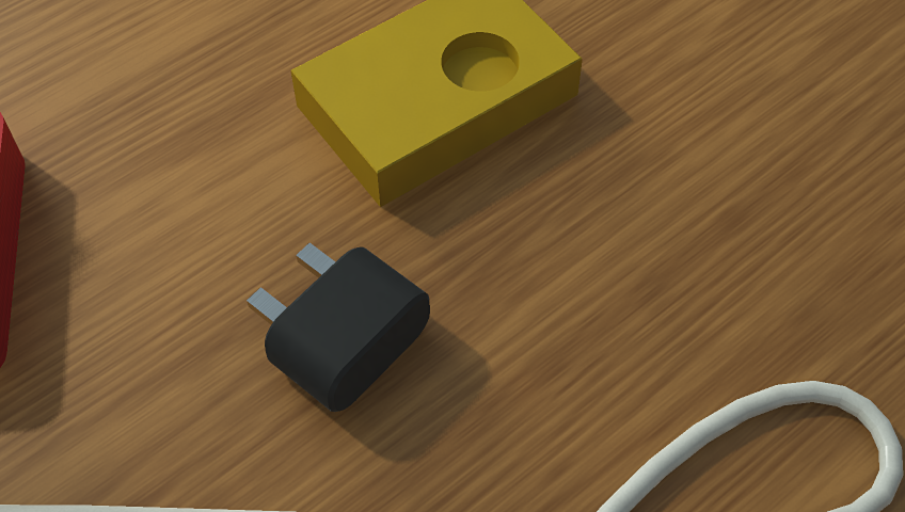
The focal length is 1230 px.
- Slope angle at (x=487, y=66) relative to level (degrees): 0
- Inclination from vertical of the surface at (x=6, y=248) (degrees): 0
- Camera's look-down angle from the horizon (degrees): 57
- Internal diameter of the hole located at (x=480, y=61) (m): 0.03
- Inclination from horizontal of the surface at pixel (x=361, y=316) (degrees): 0
